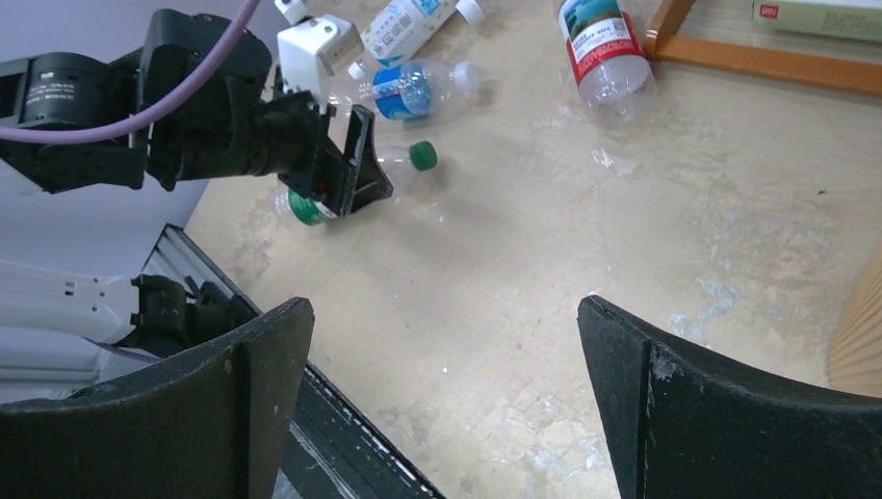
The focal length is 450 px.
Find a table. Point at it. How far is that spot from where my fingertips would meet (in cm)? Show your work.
Where the fingertips would meet: pixel (444, 303), depth: about 15.0 cm
Table: pixel (444, 312), depth: about 47.6 cm
Ahead = object depth - fingertip depth = 47.6 - 15.0 = 32.6 cm
Right of the fingertips: about -0.3 cm
Down from the fingertips: about 4.4 cm
Distance = sqrt(ahead^2 + right^2 + down^2) = sqrt(32.6^2 + (-0.3)^2 + 4.4^2) = 32.9 cm
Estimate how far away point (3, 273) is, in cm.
42.4
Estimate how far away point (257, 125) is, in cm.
34.5
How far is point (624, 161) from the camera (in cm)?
41.8
